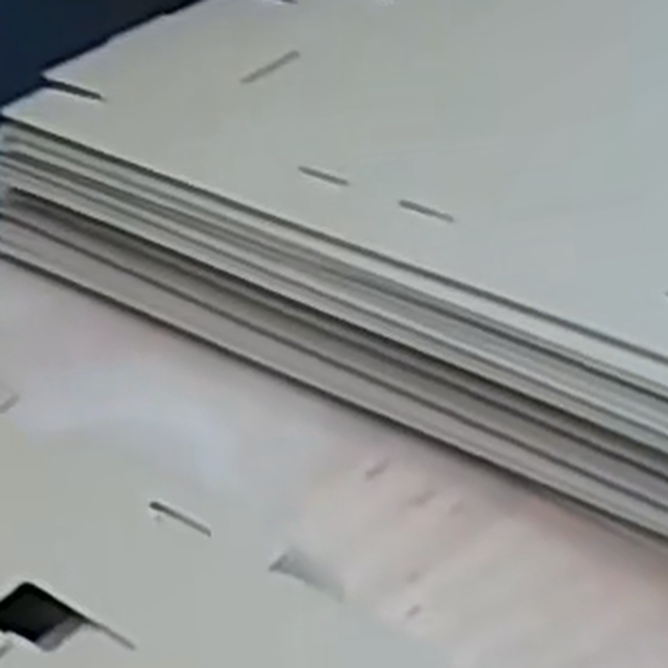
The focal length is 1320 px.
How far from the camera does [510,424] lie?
56.2 centimetres

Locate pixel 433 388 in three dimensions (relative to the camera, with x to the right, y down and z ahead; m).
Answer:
(0.044, 0.024, 0.580)

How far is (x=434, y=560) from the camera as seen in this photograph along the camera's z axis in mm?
524

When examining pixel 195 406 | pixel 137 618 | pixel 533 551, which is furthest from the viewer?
pixel 195 406

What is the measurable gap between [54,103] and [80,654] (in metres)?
0.365

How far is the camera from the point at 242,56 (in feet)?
2.504

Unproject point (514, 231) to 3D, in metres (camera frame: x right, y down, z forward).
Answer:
(0.082, -0.047, 0.600)

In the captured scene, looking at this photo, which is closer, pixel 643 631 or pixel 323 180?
pixel 643 631

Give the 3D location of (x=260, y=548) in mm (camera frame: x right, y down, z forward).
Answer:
(-28, 80, 496)

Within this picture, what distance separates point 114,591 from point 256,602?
0.169 ft

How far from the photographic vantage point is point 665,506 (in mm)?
523

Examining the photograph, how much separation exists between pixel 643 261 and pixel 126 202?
0.846 feet

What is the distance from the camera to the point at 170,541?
49.7 centimetres

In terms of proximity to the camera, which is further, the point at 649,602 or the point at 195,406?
the point at 195,406

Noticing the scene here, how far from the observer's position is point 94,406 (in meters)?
0.599

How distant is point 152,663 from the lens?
44.9 centimetres

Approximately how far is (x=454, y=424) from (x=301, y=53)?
0.942 ft

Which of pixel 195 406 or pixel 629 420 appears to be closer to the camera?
pixel 629 420

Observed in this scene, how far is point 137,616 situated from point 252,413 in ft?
0.475

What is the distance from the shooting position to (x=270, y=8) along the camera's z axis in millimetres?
825

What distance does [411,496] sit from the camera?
55.7 cm

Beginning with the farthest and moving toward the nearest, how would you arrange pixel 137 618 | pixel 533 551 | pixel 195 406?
pixel 195 406 > pixel 533 551 > pixel 137 618

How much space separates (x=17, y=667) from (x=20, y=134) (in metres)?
0.348
